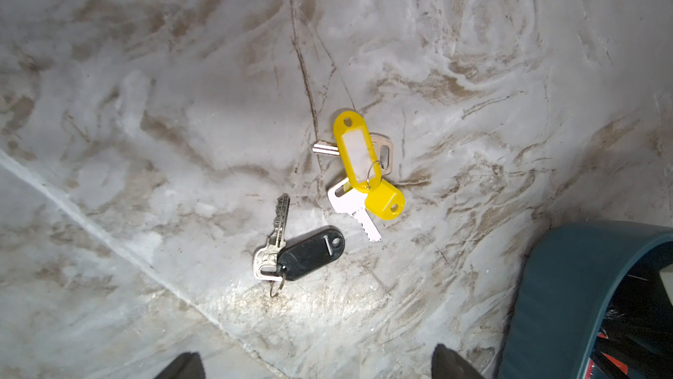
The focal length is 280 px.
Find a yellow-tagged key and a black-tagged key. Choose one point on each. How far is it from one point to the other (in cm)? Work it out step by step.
Yellow-tagged key: pixel (354, 143), depth ≈ 17.2 cm
Black-tagged key: pixel (316, 251), depth ≈ 18.6 cm
Gap across the image ≈ 6.8 cm
Depth gap = 18.6 - 17.2 = 1.4 cm
Total distance = √(gap across the image² + depth gap²) = √(6.8² + 1.4²) = 6.9 cm
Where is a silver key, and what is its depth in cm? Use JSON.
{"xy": [349, 204], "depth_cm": 18.6}
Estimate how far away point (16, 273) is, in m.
0.147
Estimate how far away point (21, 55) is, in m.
0.128
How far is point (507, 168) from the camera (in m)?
0.218
